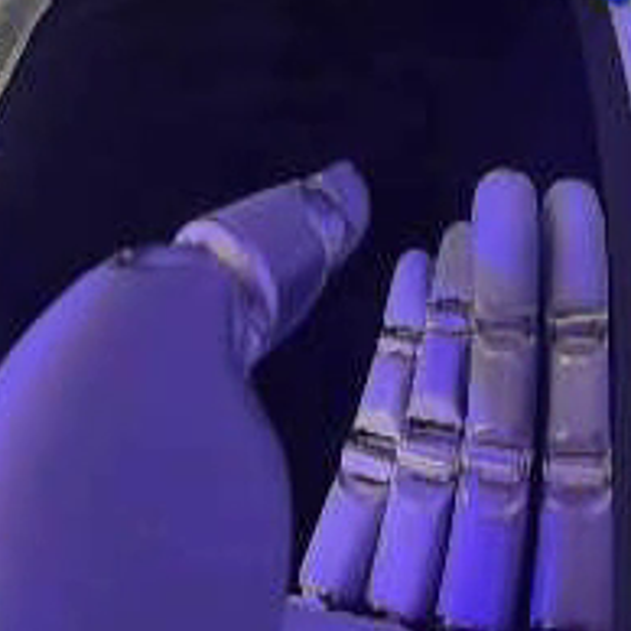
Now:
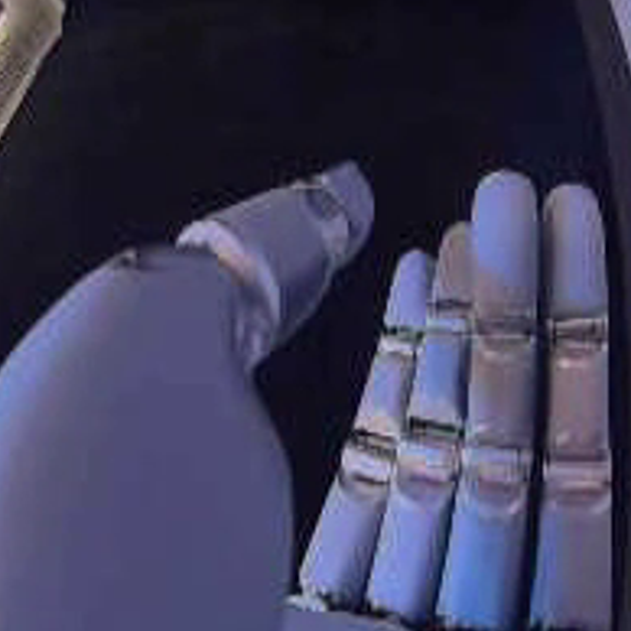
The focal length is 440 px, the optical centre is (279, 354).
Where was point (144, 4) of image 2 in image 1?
out of view
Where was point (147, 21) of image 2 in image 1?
out of view
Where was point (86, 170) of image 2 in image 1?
[80, 141]
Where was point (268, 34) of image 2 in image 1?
out of view
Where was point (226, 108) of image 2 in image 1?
[219, 74]
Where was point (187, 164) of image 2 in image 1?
[181, 130]
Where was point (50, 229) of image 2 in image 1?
[45, 201]
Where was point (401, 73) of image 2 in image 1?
[394, 34]
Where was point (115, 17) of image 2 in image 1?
out of view
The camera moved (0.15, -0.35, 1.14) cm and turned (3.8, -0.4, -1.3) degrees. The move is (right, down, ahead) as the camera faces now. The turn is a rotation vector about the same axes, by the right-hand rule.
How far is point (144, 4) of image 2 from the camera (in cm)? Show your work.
Same point in image 1: out of view, so can't triangulate
Depth by eye ≈ 119.6 cm
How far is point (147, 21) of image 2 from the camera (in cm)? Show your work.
Same point in image 1: out of view, so can't triangulate
Depth by eye ≈ 115.0 cm
